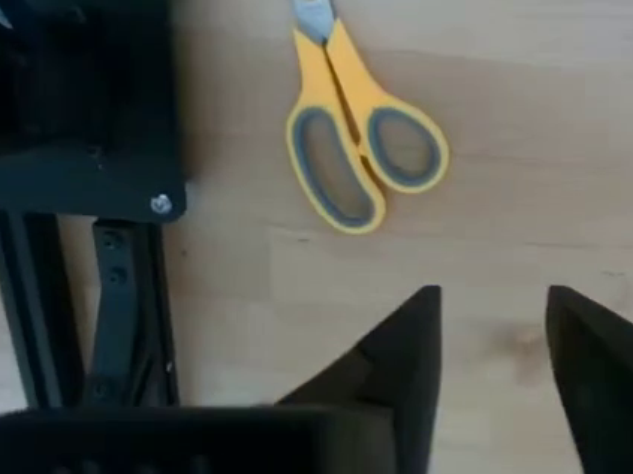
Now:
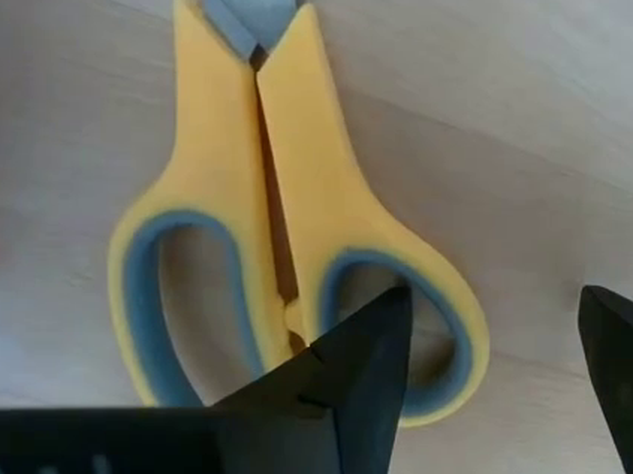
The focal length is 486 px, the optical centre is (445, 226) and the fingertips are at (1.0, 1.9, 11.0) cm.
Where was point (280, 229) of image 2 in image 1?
[347, 108]
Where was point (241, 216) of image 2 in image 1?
[331, 105]
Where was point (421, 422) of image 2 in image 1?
[418, 190]
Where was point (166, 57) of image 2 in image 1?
[287, 53]
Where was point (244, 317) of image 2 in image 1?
[341, 153]
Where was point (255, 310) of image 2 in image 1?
[346, 149]
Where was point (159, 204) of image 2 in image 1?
[301, 107]
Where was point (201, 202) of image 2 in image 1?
[316, 102]
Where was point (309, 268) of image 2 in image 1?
[362, 122]
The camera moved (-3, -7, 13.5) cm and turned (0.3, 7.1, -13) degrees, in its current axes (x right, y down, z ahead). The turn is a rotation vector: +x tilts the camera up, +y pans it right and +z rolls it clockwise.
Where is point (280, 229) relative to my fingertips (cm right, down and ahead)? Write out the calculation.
In image 1: (347, 108)
Lens distortion: small
Without the rotation = (347, 108) rotated by (-0.3, -7.1, 13) degrees = (313, 81)
Shift in y = 81 − 229 = -148 px
Pixels from centre = 81 − 226 = -145 px
Depth = (focal length × move down − pixels from centre × move ahead) ÷ shift = (486 × (-7) − (-145) × 13.5) ÷ (-148) = (-3402 − (-1957.5)) ÷ (-148) = -1444.5 ÷ (-148) = 9.8 cm
Right of the camera = (x − centre x) × depth ÷ focal length = (280 − 445) × 9.8 ÷ 486 = -3.3 cm
Down from the camera = (y − centre y) × depth ÷ focal length = (229 − 226) × 9.8 ÷ 486 = 0.1 cm
From the fingertips = (right, down, depth) − fingertips = (-3.3, 0.1, 9.8) − (1.0, 1.9, 11.0) = (-4.3, -1.8, -1.2) cm
Between the fingers? no
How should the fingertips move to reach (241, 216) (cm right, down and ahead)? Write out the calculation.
In image 1: (331, 105)
Lens distortion: small
Without the rotation = (331, 105) rotated by (-0.3, -7.1, 13) degrees = (297, 73)
Shift in y = 73 − 216 = -143 px
Pixels from centre = 73 − 226 = -153 px
Depth = (focal length × move down − pixels from centre × move ahead) ÷ shift = (486 × (-7) − (-153) × 13.5) ÷ (-143) = (-3402 − (-2065.5)) ÷ (-143) = -1336.5 ÷ (-143) = 9.3 cm
Right of the camera = (x − centre x) × depth ÷ focal length = (241 − 445) × 9.3 ÷ 486 = -3.9 cm
Down from the camera = (y − centre y) × depth ÷ focal length = (216 − 226) × 9.3 ÷ 486 = -0.2 cm
From the fingertips = (right, down, depth) − fingertips = (-3.9, -0.2, 9.3) − (1.0, 1.9, 11.0) = (-4.9, -2.1, -1.7) cm
Between the fingers? no
